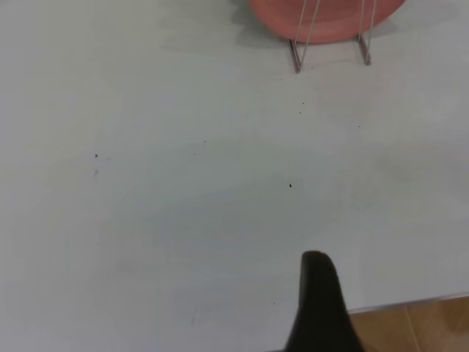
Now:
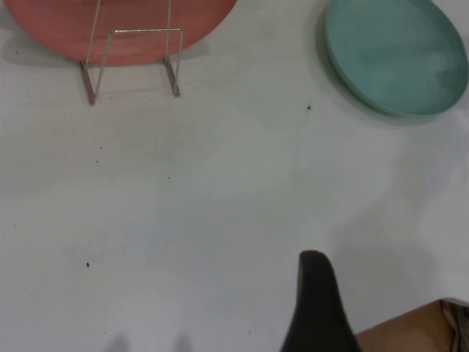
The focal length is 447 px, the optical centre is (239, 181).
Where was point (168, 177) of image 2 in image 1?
[358, 127]
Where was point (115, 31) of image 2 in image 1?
[319, 15]
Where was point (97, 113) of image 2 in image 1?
[301, 78]
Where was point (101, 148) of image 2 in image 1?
[303, 103]
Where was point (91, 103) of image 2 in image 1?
[297, 71]
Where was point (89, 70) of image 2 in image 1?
[297, 46]
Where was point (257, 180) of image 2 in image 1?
[443, 133]
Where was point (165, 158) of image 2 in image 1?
[355, 112]
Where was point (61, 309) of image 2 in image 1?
[269, 215]
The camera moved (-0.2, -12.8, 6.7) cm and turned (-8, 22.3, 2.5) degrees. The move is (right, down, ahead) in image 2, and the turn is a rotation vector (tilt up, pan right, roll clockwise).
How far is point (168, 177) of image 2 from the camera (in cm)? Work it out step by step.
Same point in image 1: (358, 127)
Lens distortion: small
Without the rotation = (358, 127) rotated by (8, -22.3, -2.5) degrees = (178, 62)
Parallax in y = 62 - 177 = -115 px
Pixels from centre = 62 - 181 = -119 px
Depth = (focal length * move down - pixels from centre * move ahead) / parallax = (447 * (-12.8) - (-119) * 6.7) / (-115) = (-5721.6 - (-797.3)) / (-115) = -4924.3 / (-115) = 42.8 cm
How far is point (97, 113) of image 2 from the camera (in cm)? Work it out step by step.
Same point in image 1: (301, 78)
Lens distortion: small
Without the rotation = (301, 78) rotated by (8, -22.3, -2.5) degrees = (116, 6)
Parallax in y = 6 - 113 = -107 px
Pixels from centre = 6 - 181 = -175 px
Depth = (focal length * move down - pixels from centre * move ahead) / parallax = (447 * (-12.8) - (-175) * 6.7) / (-107) = (-5721.6 - (-1172.5)) / (-107) = -4549.1 / (-107) = 42.5 cm
